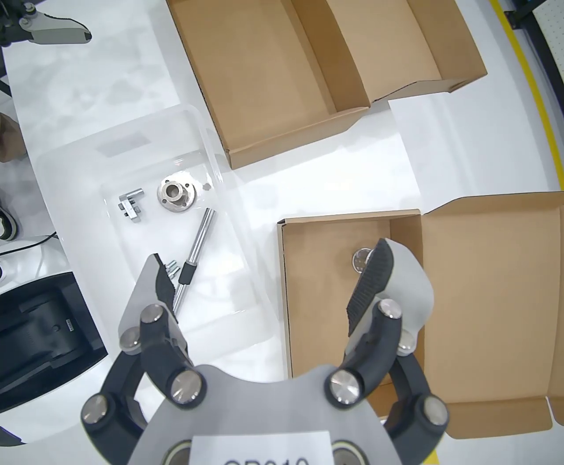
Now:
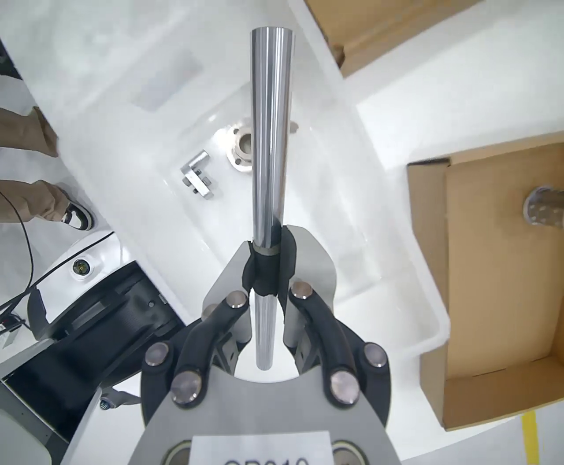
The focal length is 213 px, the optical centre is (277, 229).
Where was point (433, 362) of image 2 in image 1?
[286, 370]
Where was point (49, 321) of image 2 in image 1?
out of view
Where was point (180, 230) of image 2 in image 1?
[105, 243]
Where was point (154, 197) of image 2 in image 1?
[91, 214]
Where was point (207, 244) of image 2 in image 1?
[124, 257]
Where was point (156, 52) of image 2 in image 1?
[125, 119]
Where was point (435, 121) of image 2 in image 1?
[297, 198]
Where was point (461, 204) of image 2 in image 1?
[313, 253]
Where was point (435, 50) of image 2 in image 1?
[301, 158]
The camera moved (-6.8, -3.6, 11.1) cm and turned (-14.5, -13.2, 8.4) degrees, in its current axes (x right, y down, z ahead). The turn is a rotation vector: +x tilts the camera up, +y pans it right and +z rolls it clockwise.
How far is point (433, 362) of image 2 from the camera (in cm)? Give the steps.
Match in image 1: (286, 370)
Lens distortion: too large to triangulate
Depth ≈ 23.8 cm
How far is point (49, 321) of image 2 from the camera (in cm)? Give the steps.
Match in image 1: out of view, so can't triangulate
Depth ≈ 61.3 cm
